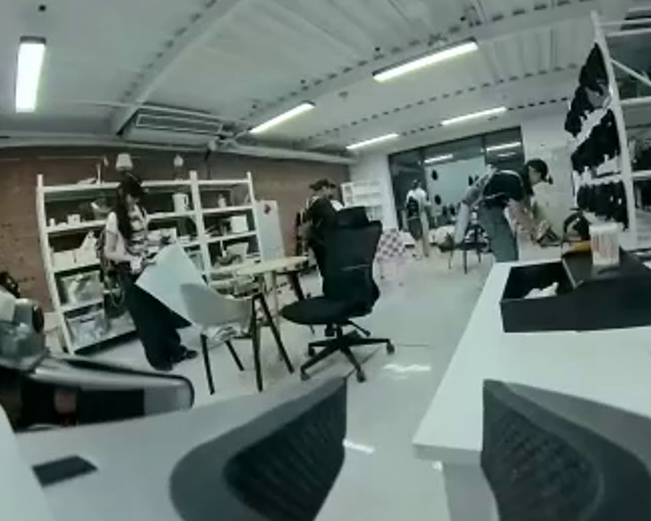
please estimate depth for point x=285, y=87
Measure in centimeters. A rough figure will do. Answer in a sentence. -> The camera depth at point x=285, y=87 is 413cm.
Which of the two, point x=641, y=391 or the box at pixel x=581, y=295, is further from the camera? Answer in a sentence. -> Of point x=641, y=391 and the box at pixel x=581, y=295, the one with the larger depth is the box at pixel x=581, y=295.
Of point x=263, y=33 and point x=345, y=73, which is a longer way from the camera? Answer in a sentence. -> Of point x=263, y=33 and point x=345, y=73, the one sitting further away is point x=345, y=73.
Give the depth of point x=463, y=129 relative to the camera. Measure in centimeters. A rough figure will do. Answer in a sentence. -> Point x=463, y=129 lies at roughly 487cm from the camera.
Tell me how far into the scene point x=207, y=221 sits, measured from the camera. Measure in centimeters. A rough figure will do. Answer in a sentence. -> Looking through the camera, point x=207, y=221 is about 522cm away.
